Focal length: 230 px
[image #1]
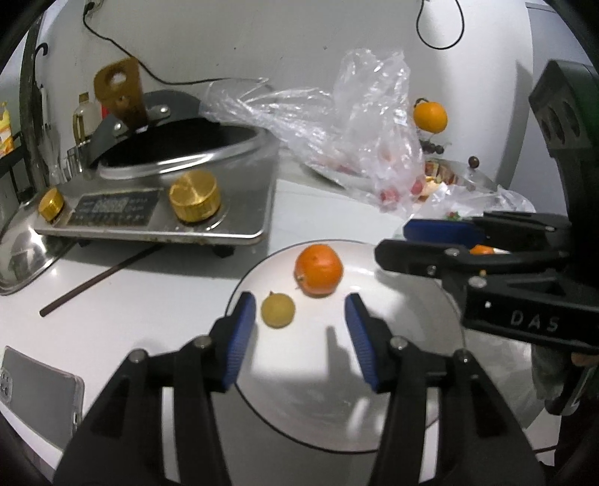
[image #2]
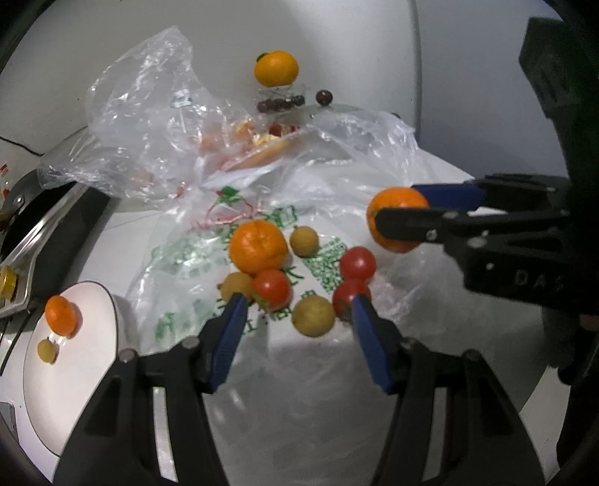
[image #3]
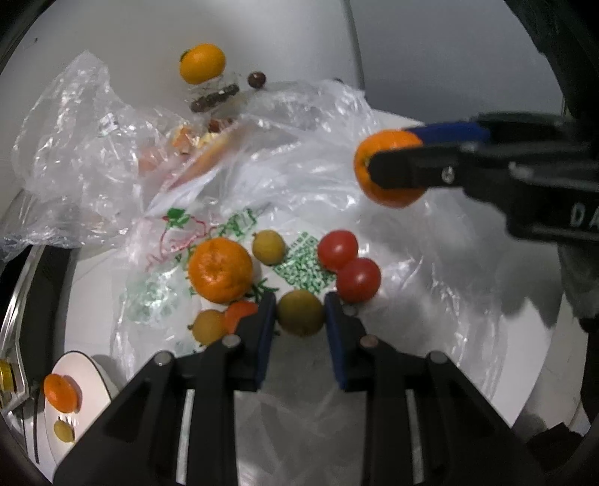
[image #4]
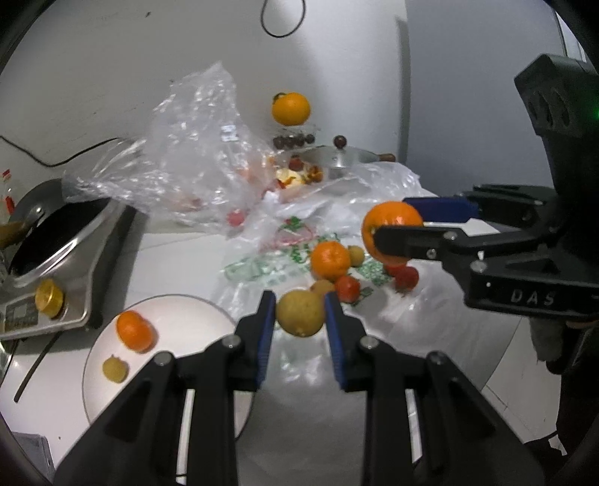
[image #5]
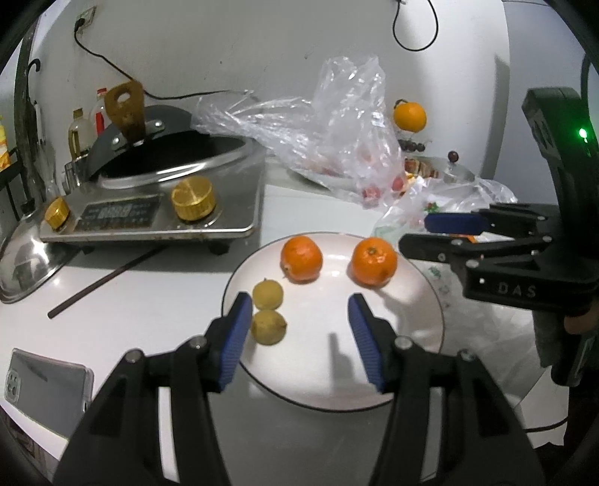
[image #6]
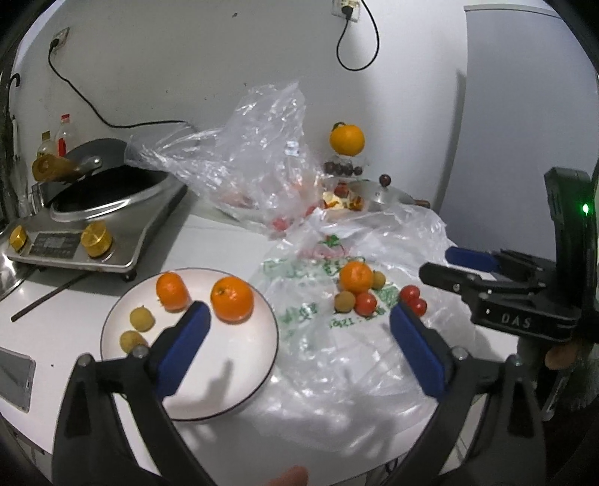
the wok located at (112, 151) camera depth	32.2 cm.
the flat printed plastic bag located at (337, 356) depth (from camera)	20.7 cm.
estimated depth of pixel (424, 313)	24.6 cm.
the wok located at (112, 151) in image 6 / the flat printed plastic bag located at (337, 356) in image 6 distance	52.0 cm.
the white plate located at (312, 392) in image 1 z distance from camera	12.4 cm.
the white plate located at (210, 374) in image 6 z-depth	16.7 cm.
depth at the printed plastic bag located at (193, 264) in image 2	19.4 cm.
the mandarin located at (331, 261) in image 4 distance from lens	23.6 cm.
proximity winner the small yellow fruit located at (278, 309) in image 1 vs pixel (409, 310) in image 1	The small yellow fruit located at (278, 309) in image 1.
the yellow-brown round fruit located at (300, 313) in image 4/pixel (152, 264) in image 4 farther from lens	Pixel (152, 264) in image 4.
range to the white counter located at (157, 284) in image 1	19.1 cm.
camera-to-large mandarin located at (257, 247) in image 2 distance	15.9 cm.
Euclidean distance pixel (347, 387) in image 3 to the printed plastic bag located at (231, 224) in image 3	17.0 cm.
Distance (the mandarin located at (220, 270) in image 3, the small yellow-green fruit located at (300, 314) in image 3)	5.8 cm.
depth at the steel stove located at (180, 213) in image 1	15.1 cm.
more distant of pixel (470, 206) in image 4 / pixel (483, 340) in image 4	Pixel (483, 340) in image 4.
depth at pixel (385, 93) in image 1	27.3 cm.
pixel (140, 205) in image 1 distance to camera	17.0 cm.
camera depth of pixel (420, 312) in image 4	20.7 cm.
